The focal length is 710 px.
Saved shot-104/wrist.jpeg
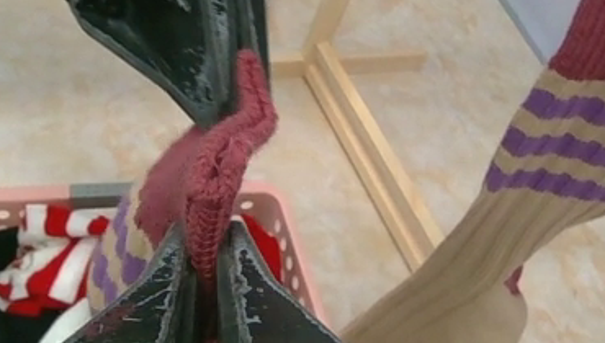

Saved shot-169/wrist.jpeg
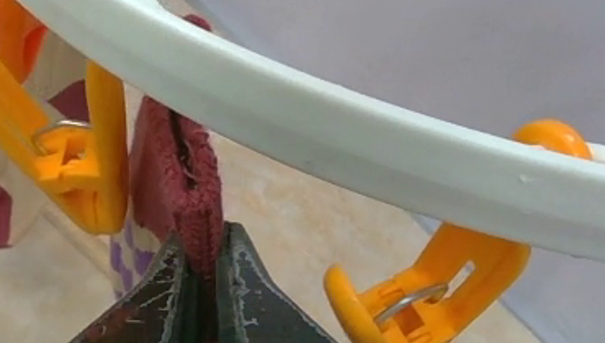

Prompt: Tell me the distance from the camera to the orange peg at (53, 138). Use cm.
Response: approx. 14.1 cm

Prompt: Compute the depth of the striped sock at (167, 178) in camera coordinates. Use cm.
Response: approx. 13.1 cm

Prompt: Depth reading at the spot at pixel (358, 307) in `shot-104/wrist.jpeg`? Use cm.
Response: approx. 55.3 cm

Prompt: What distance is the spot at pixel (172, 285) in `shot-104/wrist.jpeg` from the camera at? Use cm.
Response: approx. 10.5 cm

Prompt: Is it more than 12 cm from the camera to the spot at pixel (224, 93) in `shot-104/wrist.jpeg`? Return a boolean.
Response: true

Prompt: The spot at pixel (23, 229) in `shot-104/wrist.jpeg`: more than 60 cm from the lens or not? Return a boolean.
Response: false

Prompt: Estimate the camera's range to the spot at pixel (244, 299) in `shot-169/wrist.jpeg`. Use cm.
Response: approx. 10.1 cm

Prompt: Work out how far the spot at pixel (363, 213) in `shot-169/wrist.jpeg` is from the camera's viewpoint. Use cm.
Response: approx. 67.6 cm

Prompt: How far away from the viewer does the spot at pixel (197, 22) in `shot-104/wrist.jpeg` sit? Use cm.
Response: approx. 18.5 cm

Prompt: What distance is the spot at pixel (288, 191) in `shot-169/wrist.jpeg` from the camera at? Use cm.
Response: approx. 66.2 cm

